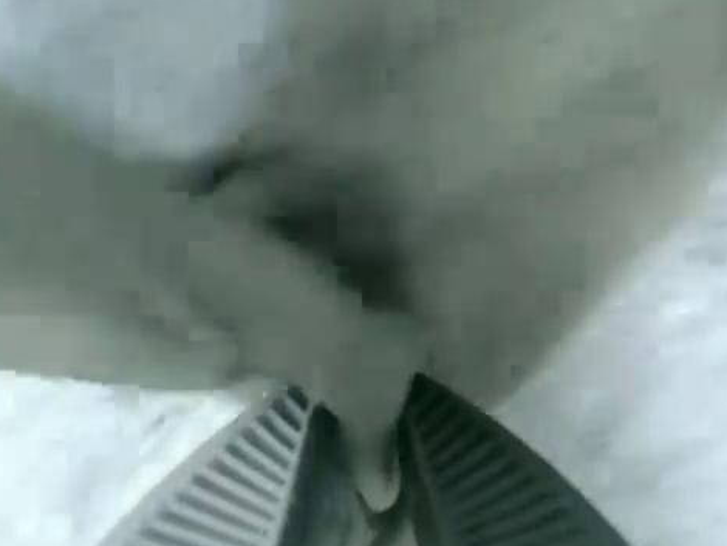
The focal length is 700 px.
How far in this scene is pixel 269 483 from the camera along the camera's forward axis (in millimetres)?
96

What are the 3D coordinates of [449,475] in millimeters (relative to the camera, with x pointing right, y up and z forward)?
(12, -28, 99)

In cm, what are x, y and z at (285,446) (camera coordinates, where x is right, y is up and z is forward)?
(-1.1, -2.5, 10.3)

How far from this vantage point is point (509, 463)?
100 millimetres

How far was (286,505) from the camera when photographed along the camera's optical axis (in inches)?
3.63

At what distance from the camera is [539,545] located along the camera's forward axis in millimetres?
84

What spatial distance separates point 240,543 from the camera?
0.09 metres

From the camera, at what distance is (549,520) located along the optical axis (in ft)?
0.29

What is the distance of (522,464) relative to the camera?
99 mm

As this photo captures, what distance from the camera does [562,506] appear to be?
0.296ft

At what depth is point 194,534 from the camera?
8.7 cm
